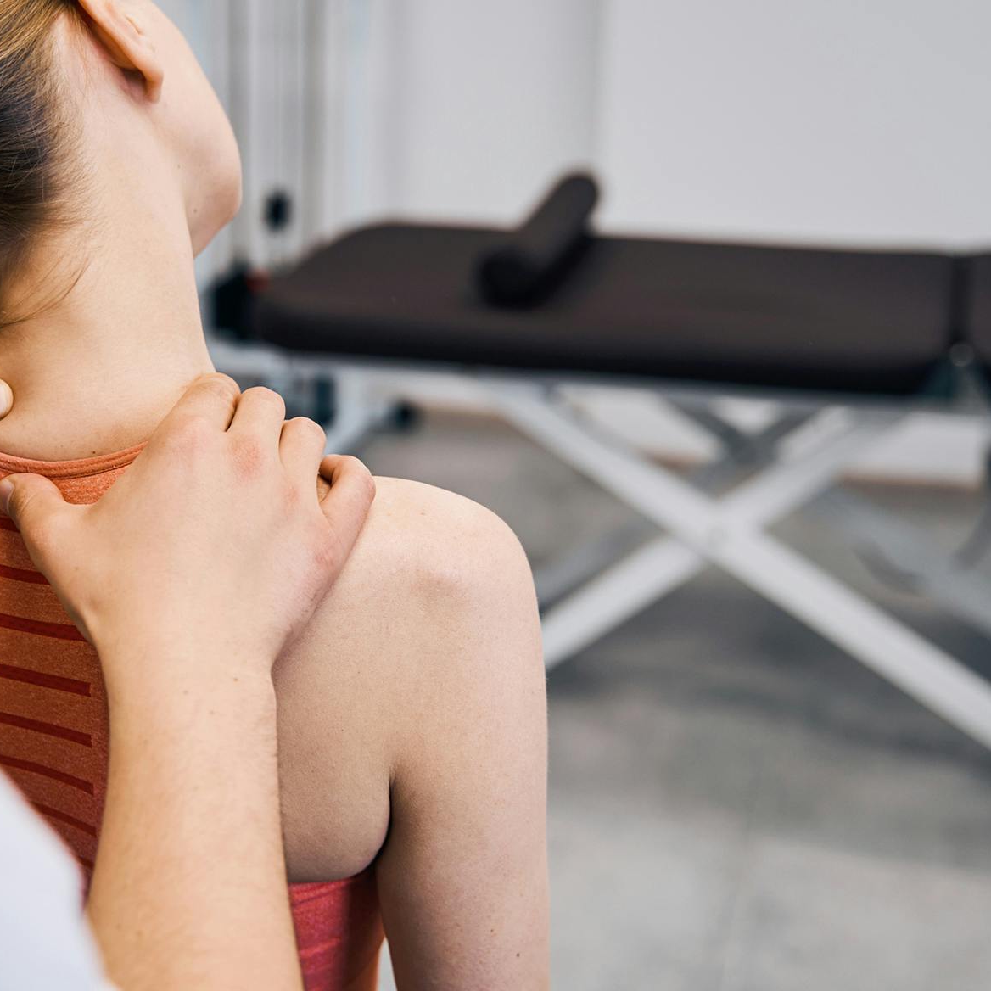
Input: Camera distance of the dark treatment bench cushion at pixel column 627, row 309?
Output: ~3.12 meters
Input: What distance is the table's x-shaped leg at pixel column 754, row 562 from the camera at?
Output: ~3.18 meters
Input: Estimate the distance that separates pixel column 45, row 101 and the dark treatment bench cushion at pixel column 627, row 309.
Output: ~1.73 meters
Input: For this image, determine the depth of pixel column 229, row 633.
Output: ~1.31 meters
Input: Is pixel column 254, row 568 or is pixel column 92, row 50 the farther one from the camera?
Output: pixel column 92, row 50
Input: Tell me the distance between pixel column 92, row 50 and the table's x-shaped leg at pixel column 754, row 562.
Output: ~1.89 meters
